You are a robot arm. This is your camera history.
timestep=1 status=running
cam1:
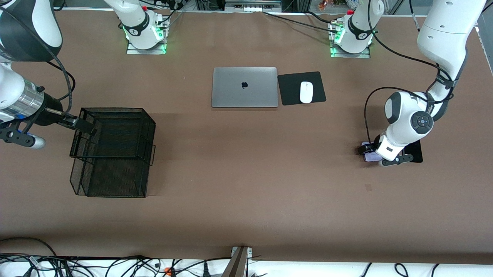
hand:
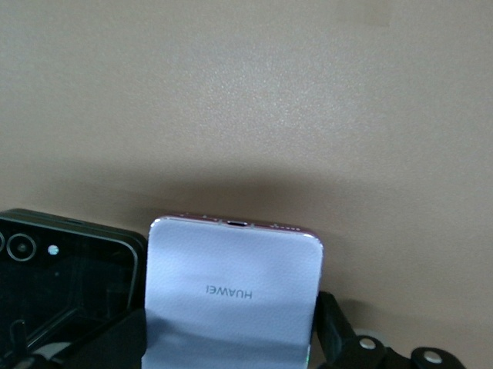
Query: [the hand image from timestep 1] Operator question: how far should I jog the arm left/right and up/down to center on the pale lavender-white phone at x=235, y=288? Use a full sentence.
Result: Getting the TCP in line with the pale lavender-white phone at x=235, y=288 takes 0.5 cm right and 2.3 cm up.
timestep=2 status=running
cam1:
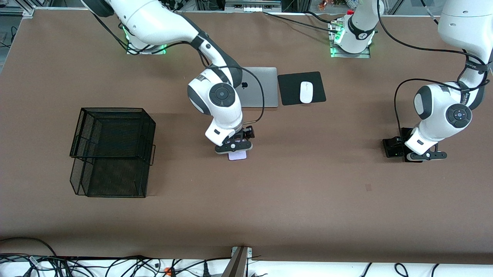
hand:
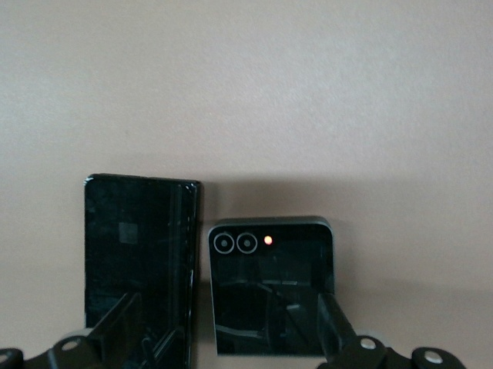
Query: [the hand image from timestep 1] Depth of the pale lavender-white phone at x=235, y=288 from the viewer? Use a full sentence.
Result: The camera sees the pale lavender-white phone at x=235, y=288 at a depth of 12.5 cm.
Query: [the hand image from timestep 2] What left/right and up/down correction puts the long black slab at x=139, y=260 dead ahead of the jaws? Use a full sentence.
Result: Lining the jaws up with the long black slab at x=139, y=260 requires a translation of 5.7 cm left and 1.6 cm up.
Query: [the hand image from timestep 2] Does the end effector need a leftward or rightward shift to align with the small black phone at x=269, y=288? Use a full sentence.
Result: Relative to the gripper, the small black phone at x=269, y=288 is on the right.
